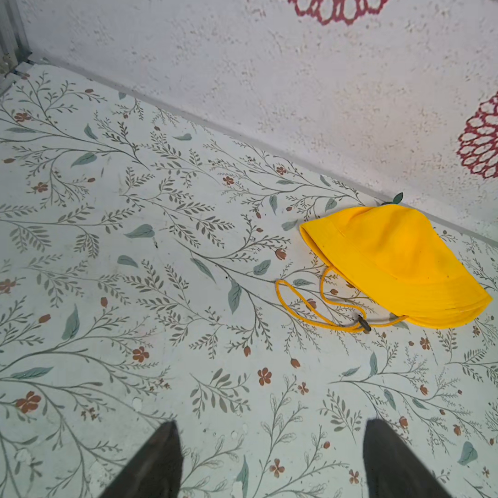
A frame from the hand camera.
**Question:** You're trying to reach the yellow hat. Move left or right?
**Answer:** Right.

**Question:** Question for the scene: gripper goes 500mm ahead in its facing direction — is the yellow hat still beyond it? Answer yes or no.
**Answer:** No.

